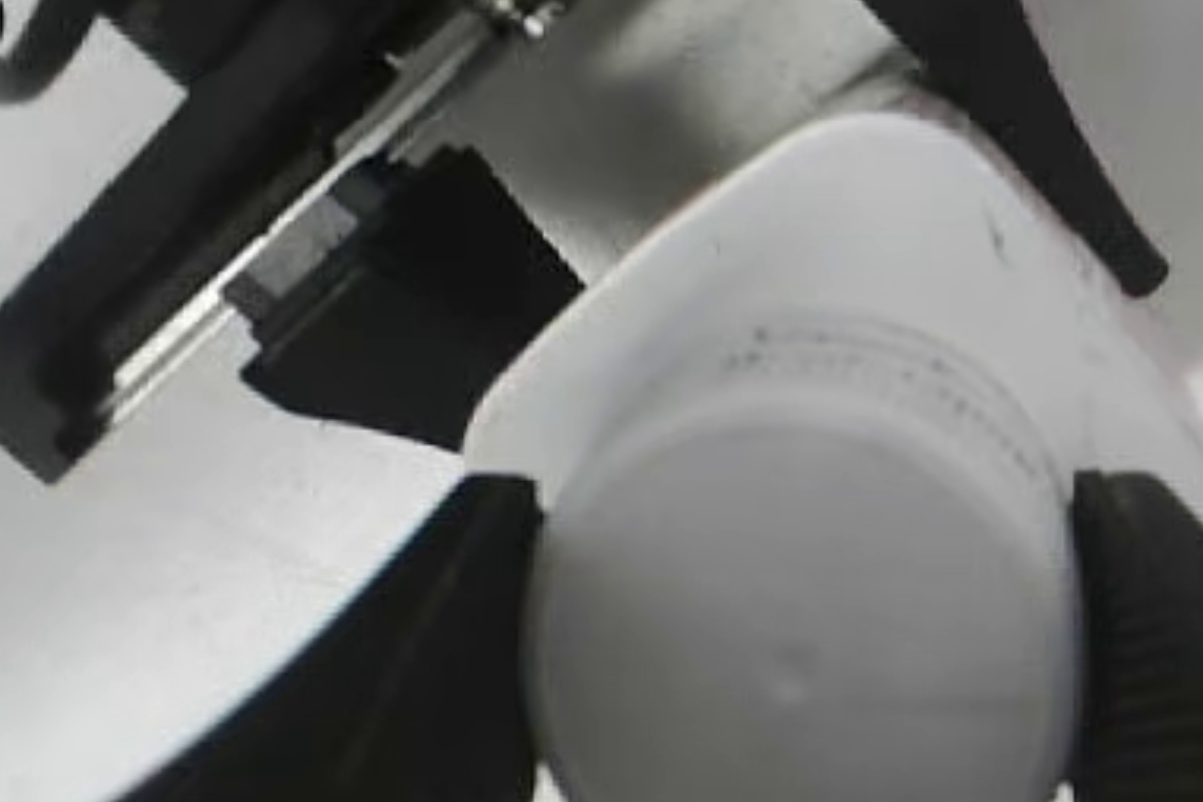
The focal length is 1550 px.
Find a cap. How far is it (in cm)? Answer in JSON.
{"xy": [803, 655], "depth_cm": 9.6}
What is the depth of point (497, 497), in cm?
11.1
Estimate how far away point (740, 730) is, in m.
0.10
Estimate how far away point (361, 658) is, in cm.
9.0
